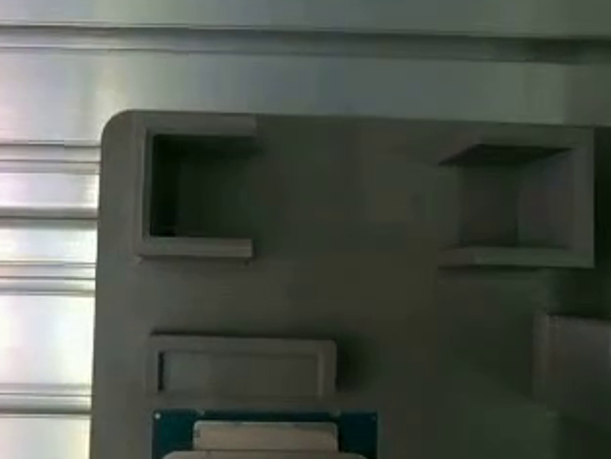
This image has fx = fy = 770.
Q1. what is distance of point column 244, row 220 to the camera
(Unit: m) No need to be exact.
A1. 0.25

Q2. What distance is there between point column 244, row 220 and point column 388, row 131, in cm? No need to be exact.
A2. 5

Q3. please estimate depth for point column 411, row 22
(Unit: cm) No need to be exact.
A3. 26

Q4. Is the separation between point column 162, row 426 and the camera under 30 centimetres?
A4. Yep

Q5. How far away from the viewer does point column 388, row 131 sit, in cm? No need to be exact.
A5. 25

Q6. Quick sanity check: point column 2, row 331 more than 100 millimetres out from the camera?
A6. Yep

